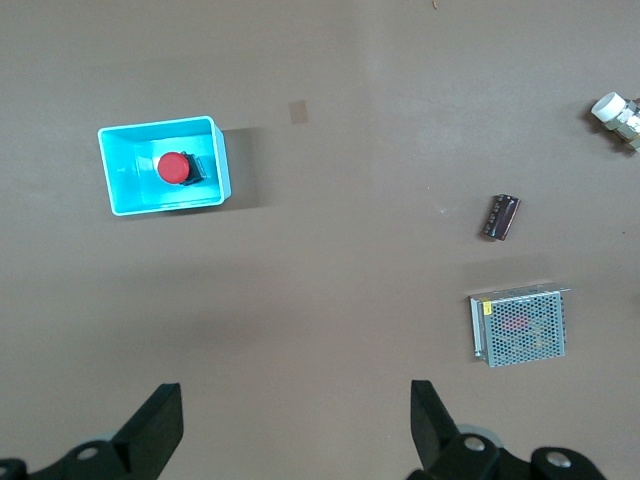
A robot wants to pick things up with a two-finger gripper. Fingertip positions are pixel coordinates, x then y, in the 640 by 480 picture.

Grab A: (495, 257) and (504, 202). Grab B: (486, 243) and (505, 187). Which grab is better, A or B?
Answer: B

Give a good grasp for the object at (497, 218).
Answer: [[478, 206], [519, 225]]

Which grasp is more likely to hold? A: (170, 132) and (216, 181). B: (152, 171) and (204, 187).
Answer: B

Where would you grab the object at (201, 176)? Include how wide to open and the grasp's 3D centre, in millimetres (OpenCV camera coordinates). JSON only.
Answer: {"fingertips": [[179, 191], [183, 143]], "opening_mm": 61, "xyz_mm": [-182, -98, 496]}

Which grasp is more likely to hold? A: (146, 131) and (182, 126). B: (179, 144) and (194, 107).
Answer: B

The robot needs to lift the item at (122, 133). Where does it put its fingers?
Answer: [[161, 109], [166, 147]]

